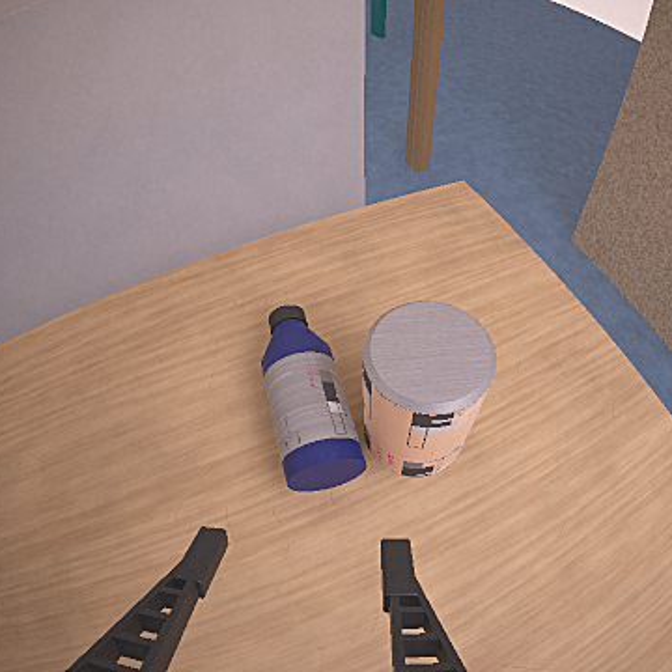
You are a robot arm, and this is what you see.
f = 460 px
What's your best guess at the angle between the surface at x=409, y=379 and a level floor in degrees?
roughly 0°
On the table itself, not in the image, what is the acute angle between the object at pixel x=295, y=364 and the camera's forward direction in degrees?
roughly 10°
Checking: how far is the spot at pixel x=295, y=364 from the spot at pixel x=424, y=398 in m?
roughly 0.110 meters
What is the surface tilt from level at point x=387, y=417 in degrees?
roughly 90°
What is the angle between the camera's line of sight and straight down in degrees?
roughly 36°
